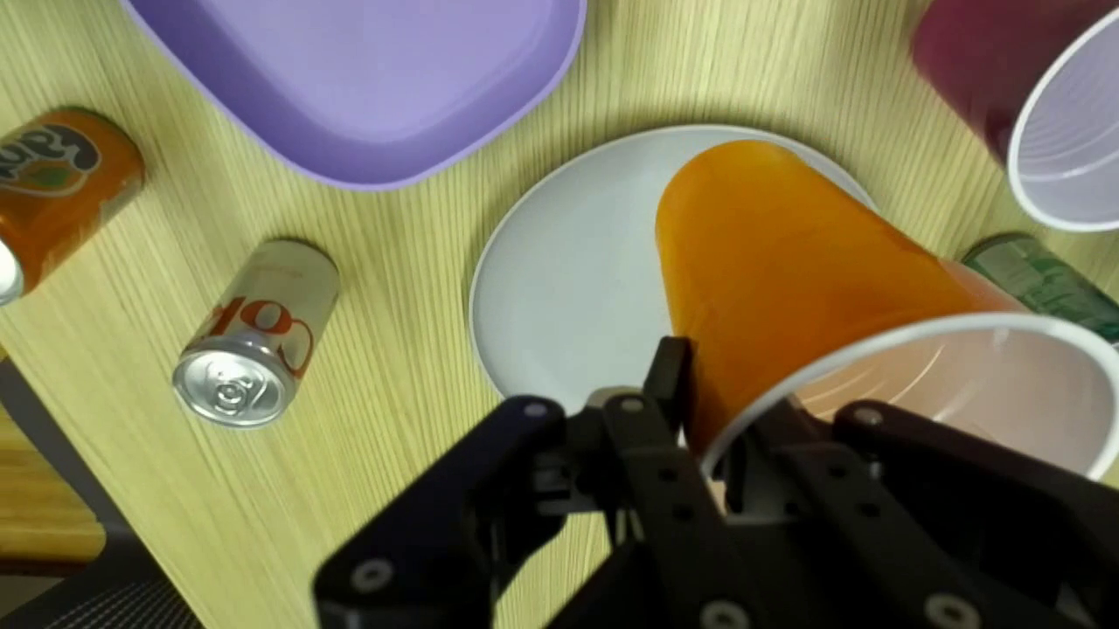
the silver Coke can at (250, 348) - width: 5 cm
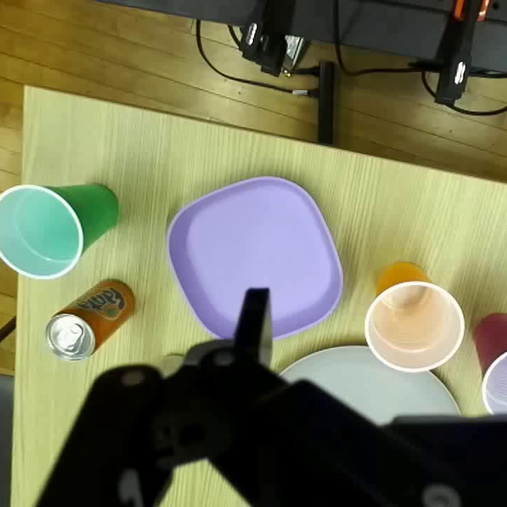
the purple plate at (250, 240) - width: 18 cm
